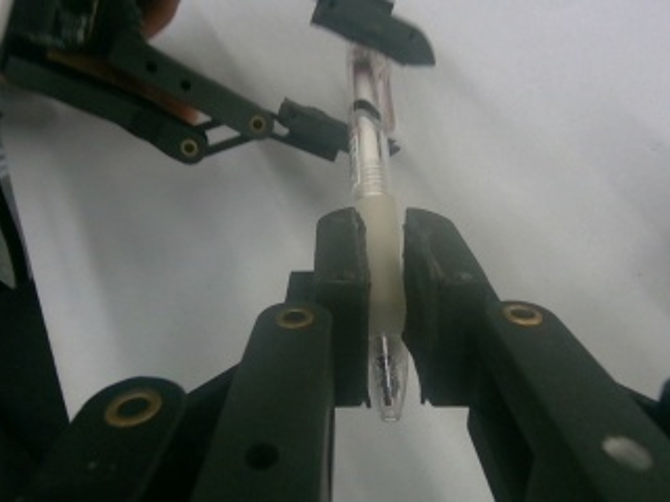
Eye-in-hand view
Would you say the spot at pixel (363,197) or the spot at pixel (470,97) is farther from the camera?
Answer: the spot at pixel (470,97)
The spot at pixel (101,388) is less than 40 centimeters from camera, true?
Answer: yes
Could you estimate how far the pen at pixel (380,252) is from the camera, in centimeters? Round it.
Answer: approx. 9 centimeters
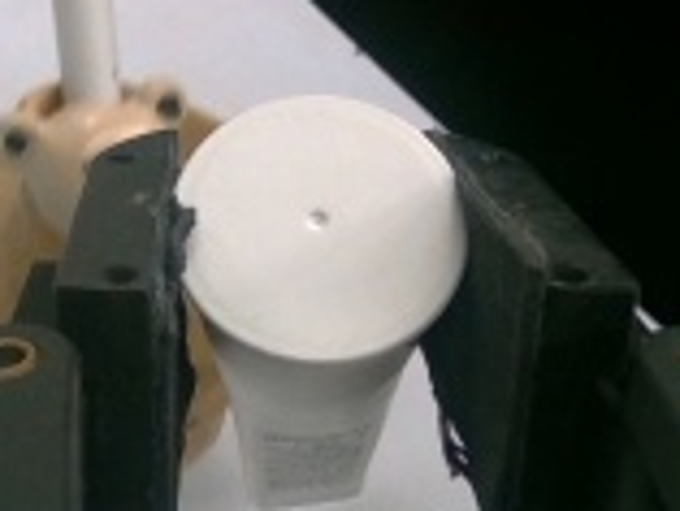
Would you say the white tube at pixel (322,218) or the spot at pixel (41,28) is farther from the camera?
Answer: the spot at pixel (41,28)
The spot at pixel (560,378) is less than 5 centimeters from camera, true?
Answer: no
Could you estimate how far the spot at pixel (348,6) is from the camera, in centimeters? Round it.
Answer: approx. 111 centimeters
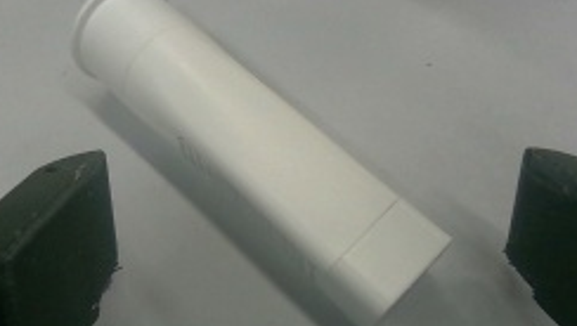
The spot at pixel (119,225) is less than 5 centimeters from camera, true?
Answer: no
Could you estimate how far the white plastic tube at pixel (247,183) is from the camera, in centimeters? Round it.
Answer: approx. 9 centimeters
